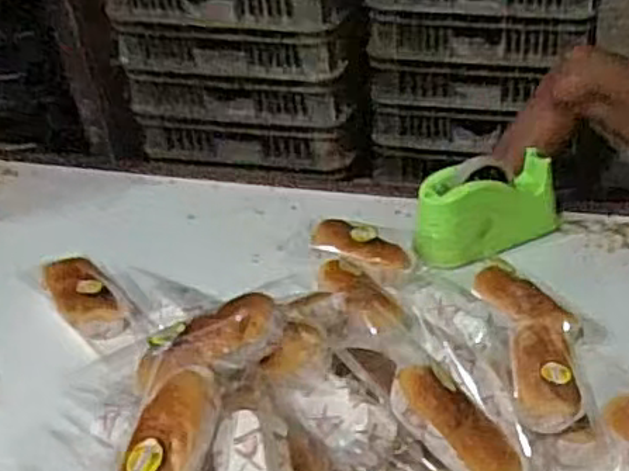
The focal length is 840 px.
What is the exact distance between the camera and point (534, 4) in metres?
1.404

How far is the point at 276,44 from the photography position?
1.450 metres

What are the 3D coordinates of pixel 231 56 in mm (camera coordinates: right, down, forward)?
(-130, -292, 1485)

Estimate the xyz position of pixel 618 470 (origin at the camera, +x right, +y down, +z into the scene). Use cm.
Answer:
(27.8, 21.5, 71.9)

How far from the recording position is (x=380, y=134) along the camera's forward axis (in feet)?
5.028

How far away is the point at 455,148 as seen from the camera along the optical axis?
154.5cm

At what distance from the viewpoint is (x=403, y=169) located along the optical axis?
5.107 feet

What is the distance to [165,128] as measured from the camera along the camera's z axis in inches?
63.10

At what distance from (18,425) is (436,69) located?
90.8 cm

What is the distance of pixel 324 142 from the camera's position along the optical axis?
4.999 feet

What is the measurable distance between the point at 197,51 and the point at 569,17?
62.2cm

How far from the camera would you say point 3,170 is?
139.0 cm

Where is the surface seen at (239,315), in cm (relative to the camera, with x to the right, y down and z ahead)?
(-6.2, 7.1, 73.9)

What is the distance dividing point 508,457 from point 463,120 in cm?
93.8

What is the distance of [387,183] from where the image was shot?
156.5 cm

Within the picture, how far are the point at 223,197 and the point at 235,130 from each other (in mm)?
309
